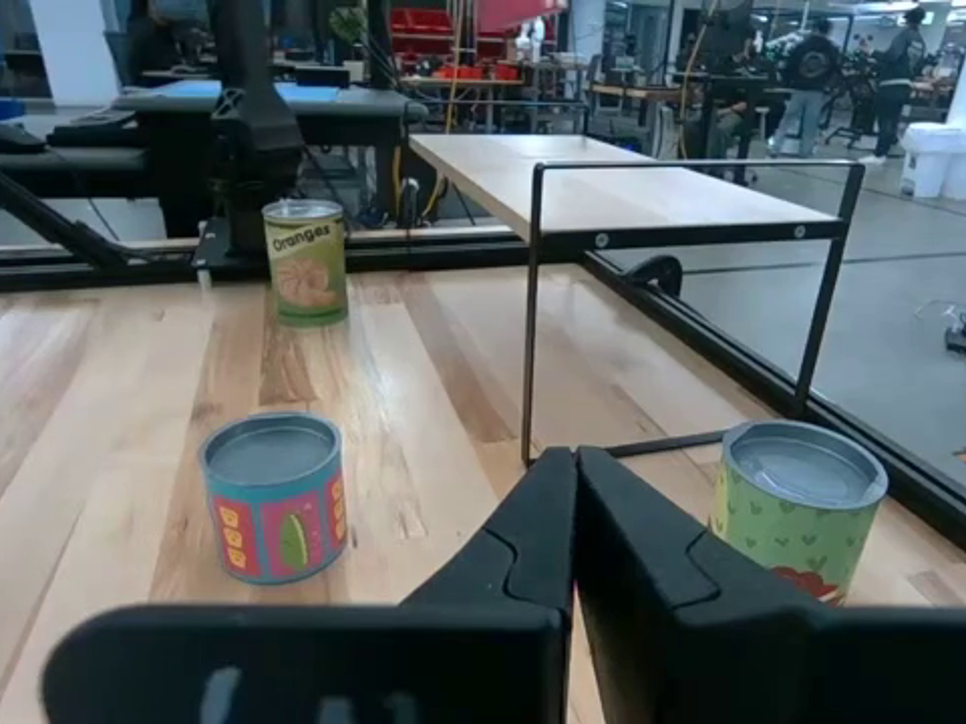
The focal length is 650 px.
Along the approach direction, how far is the green-labelled can near [801, 483] past the fingertips?
Answer: 5.5 inches
What is the projected distance from the fingertips to the black frame rail near [566, 242] along the approach direction?
Answer: 9.6 inches
Is the green-labelled can near [801, 483] on the left or right of the gripper as seen in the photo?
Answer: right
